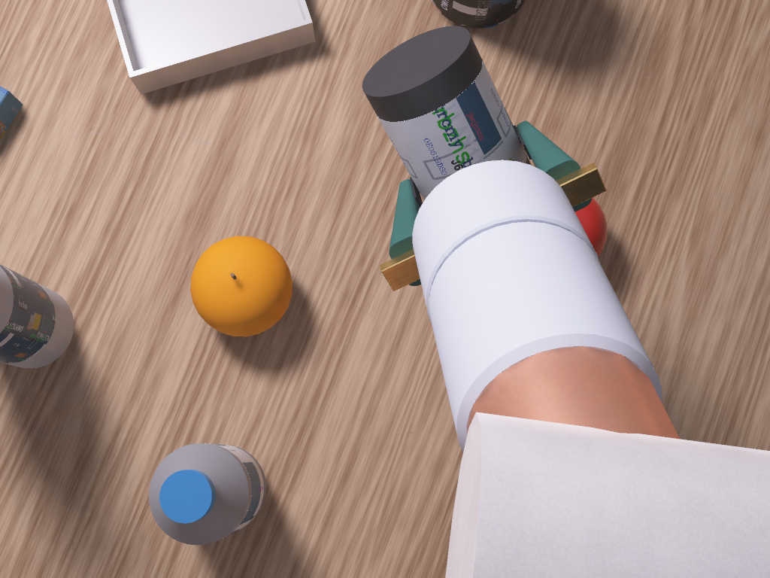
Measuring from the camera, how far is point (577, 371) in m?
0.307

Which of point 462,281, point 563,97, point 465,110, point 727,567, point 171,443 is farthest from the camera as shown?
point 563,97

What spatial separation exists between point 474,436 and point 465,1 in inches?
18.94

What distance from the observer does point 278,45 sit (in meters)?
0.720

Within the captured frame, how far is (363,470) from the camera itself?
2.225ft

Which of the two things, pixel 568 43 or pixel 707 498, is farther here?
pixel 568 43

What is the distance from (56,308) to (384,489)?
26.1cm

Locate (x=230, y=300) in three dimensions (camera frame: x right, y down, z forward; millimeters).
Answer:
(-103, 8, 636)

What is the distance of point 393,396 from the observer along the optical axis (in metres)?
0.687

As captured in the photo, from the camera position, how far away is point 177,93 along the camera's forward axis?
2.382ft

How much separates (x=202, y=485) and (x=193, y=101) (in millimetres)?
313

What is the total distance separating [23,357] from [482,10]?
0.406 m

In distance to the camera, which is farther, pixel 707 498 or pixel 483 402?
pixel 483 402

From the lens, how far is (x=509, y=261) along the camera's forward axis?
0.357 meters

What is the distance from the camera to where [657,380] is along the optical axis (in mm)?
332

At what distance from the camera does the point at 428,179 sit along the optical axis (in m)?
0.486

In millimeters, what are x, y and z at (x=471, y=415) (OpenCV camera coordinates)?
(30, 43, 328)
